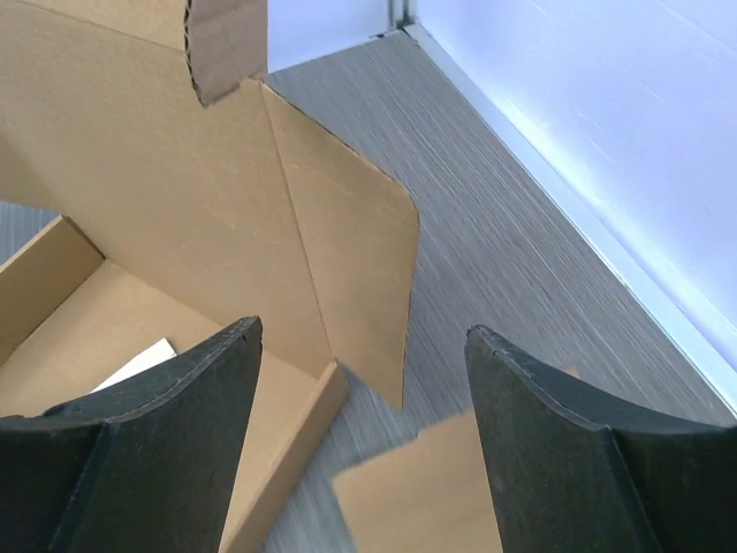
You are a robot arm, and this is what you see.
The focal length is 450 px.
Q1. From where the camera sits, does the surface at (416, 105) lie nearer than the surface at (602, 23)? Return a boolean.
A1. false

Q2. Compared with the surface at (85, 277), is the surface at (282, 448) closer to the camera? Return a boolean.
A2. true

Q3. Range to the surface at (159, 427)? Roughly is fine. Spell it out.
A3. eight centimetres

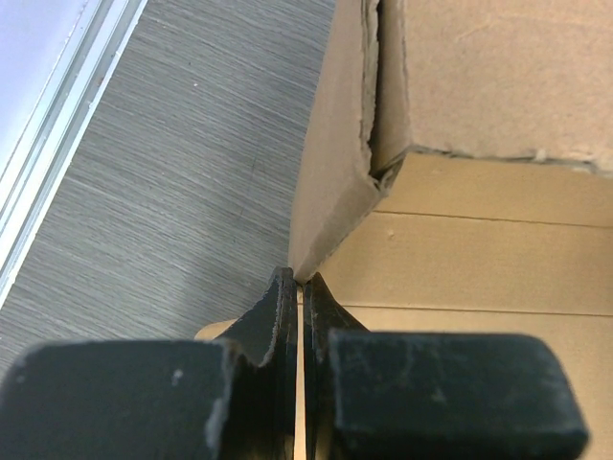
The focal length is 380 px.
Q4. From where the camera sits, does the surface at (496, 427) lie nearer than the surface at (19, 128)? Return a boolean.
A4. true

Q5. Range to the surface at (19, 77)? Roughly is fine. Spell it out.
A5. twenty-seven centimetres

